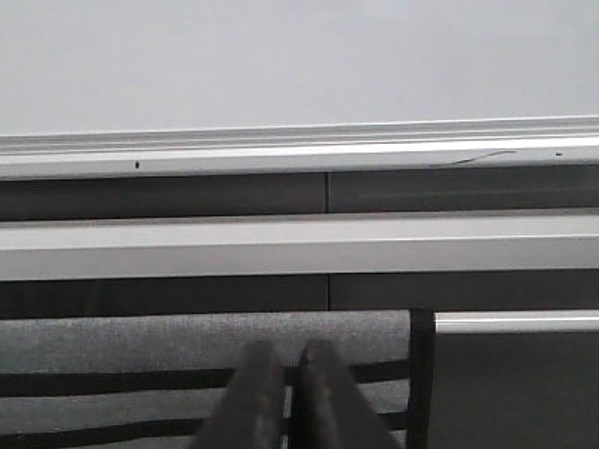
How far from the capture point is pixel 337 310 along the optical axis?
1.153ft

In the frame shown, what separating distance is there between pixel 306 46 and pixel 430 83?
0.05m

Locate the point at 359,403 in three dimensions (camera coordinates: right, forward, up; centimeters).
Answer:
(0.7, 9.3, -2.2)

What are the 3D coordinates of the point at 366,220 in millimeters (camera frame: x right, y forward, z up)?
(29, 317, 2)

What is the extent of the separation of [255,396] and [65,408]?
0.31m

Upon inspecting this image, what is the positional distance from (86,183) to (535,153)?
7.11 inches

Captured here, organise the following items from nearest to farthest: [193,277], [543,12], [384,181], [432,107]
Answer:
[543,12], [432,107], [384,181], [193,277]

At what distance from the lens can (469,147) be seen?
284mm

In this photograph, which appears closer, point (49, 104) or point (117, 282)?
point (49, 104)

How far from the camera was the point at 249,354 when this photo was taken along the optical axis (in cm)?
10.6

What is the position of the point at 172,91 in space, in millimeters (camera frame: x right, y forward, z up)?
(-48, 273, 50)

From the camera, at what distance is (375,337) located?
352mm

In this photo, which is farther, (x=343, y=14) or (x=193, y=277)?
(x=193, y=277)

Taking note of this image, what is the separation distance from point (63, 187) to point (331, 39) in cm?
12.9

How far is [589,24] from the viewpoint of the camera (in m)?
0.26

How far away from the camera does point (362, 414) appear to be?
9.0 cm

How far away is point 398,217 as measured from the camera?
12.50 inches

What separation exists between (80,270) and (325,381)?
9.64 inches

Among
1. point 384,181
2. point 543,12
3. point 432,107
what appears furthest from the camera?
point 384,181

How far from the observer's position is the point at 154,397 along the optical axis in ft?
1.22

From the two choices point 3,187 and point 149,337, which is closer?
point 3,187

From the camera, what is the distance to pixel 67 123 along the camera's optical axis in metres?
0.28

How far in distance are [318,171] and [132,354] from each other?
0.14 metres
